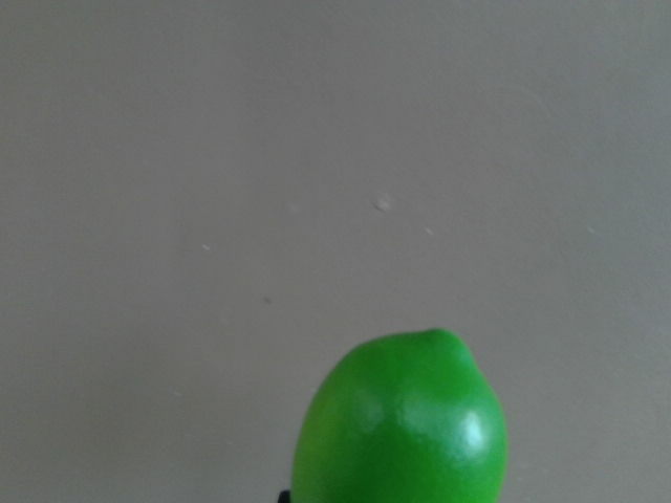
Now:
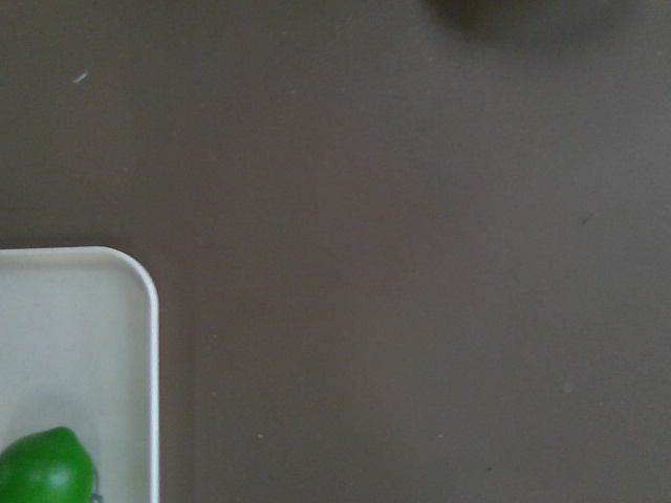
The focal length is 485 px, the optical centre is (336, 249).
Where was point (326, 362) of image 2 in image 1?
[63, 124]
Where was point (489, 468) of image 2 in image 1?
[264, 296]
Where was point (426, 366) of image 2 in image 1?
[195, 145]
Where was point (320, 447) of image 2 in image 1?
[49, 240]
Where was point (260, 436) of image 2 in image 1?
out of view
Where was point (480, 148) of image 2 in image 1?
out of view
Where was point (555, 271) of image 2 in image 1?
[394, 23]
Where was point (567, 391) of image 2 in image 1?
[386, 204]
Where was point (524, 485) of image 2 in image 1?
[309, 325]
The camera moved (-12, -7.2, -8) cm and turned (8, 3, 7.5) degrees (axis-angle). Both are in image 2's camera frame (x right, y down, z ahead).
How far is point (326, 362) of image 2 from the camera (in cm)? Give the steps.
Match in image 1: (63, 124)
Lens distortion: small
Without the rotation = (63, 124) rotated by (-8, -3, -7.5) degrees = (25, 230)
Shift in x = 25 - 326 = -301 px
Pixels from centre = 25 - 336 = -311 px
Depth = (focal length * move right - pixels from centre * move ahead) / shift = (485 * (-12) - (-311) * (-8)) / (-301) = (-5820 - 2488) / (-301) = -8308 / (-301) = 27.6 cm
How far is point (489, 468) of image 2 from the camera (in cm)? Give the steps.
Match in image 1: (264, 296)
Lens distortion: small
Without the rotation = (264, 296) rotated by (-8, -3, -7.5) degrees = (247, 377)
Shift in x = 247 - 489 = -242 px
Pixels from centre = 247 - 336 = -89 px
Depth = (focal length * move right - pixels from centre * move ahead) / shift = (485 * (-12) - (-89) * (-8)) / (-242) = (-5820 - 712) / (-242) = -6532 / (-242) = 27.0 cm
